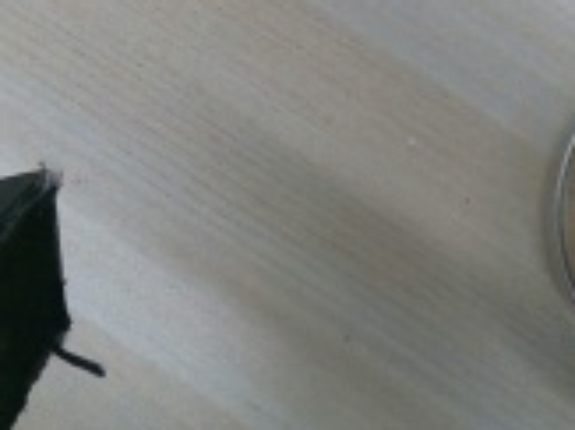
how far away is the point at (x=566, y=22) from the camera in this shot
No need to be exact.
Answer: About 15 cm
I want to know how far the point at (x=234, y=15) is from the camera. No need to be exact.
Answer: About 16 cm
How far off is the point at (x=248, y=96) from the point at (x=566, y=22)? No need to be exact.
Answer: About 7 cm
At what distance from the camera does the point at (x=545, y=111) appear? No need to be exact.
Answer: About 16 cm
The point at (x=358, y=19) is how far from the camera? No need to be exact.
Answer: About 16 cm
